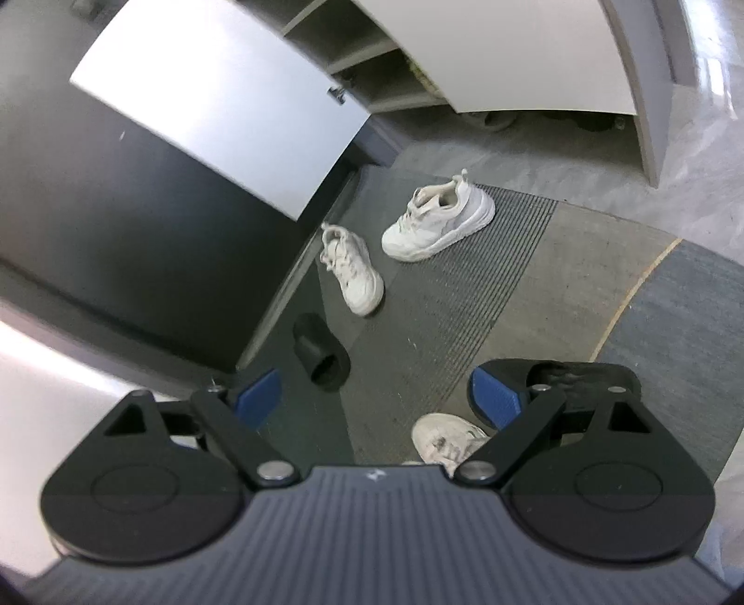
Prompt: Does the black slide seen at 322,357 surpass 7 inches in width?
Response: No.

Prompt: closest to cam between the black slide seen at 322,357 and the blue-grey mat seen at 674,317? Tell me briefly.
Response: That would be the blue-grey mat.

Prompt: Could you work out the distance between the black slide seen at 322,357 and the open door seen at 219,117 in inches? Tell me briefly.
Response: 26.2 inches

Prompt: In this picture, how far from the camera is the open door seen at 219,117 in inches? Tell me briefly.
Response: Maybe 28.5 inches.

